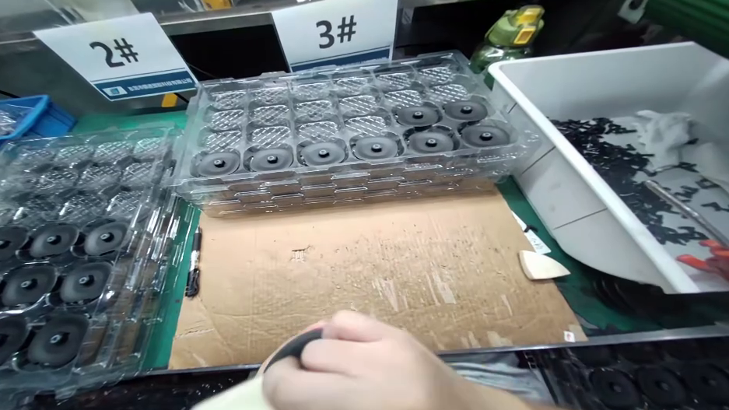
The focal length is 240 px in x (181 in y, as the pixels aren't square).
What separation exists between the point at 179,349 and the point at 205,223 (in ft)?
0.77

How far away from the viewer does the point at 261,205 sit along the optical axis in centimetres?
36.7

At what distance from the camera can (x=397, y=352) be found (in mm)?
108

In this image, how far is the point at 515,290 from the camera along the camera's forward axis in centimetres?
34.0

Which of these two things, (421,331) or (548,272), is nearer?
(421,331)

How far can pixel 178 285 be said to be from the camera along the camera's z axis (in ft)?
1.01

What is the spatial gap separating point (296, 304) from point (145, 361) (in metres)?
0.20

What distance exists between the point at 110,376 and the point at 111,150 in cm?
44.9

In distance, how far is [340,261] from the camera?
34.3 cm

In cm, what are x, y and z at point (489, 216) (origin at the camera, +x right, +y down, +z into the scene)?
(18.8, 2.6, 40.5)

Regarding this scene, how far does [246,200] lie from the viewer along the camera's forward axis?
34.6cm

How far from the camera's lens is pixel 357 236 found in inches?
14.49

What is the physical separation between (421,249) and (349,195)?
0.500ft

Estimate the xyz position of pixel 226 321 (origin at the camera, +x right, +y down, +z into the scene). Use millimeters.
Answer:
(-183, 206, 282)

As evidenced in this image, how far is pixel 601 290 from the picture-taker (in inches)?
13.22

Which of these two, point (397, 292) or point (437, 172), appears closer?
point (397, 292)

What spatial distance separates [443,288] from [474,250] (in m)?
0.09

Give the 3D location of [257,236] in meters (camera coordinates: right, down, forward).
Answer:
(-0.171, 0.068, 0.360)

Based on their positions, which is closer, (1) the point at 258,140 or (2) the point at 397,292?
(2) the point at 397,292

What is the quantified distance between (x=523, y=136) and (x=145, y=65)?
67.5cm

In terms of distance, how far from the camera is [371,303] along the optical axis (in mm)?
314
